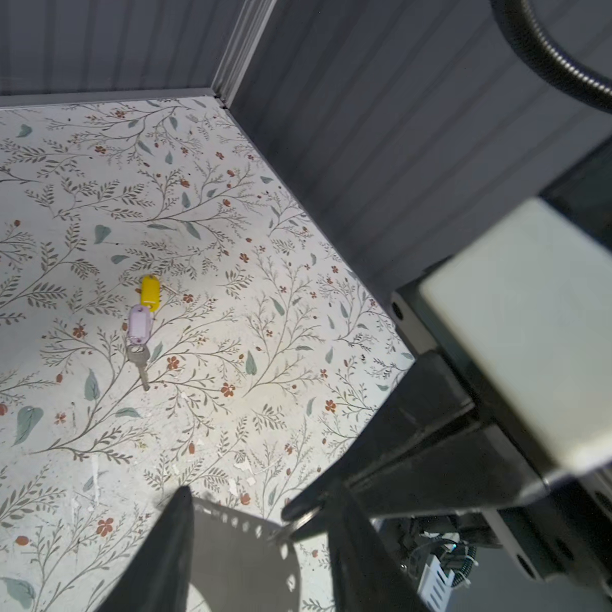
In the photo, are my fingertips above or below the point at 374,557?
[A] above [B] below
[A] above

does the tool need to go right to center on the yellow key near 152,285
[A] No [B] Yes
[A] No

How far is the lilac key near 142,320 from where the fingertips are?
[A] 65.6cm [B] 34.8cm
[B] 34.8cm

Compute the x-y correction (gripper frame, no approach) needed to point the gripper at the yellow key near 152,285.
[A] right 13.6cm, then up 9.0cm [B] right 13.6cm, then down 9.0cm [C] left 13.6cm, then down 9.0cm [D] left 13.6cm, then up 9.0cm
[C] left 13.6cm, then down 9.0cm

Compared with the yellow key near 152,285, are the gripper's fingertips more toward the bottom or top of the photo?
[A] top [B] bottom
[B] bottom

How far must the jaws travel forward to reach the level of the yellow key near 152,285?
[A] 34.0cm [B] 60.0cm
[A] 34.0cm

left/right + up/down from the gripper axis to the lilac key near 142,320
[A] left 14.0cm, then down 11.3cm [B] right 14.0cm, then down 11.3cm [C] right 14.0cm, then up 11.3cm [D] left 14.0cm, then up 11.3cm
[A] left 14.0cm, then down 11.3cm

